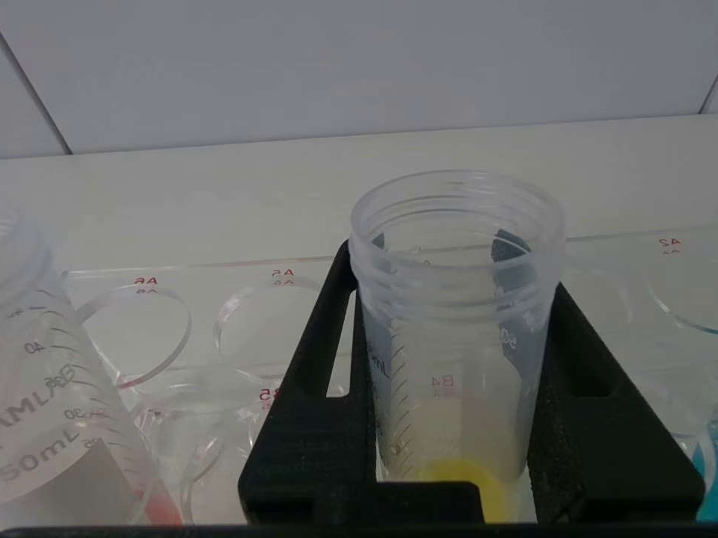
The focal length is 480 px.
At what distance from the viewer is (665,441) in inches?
2.66

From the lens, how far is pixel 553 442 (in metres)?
0.076

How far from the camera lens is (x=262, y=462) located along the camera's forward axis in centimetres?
7.0

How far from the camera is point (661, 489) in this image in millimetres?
61

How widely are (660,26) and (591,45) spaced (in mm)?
47

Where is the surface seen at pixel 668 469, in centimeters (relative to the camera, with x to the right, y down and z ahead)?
(4.3, 2.8, 6.4)

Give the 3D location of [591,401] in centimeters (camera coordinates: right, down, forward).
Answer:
(3.8, 2.2, 7.5)

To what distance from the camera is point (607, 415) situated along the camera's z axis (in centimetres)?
7.2

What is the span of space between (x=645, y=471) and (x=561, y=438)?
12 mm

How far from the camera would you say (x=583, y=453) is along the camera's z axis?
67mm

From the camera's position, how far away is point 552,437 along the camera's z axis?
77 millimetres

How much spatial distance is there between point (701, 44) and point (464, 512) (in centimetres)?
39.2

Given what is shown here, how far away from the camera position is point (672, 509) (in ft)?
0.199

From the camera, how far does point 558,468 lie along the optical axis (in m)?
0.073

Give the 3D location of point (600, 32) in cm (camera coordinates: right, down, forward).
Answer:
(16.5, -16.1, 31.2)
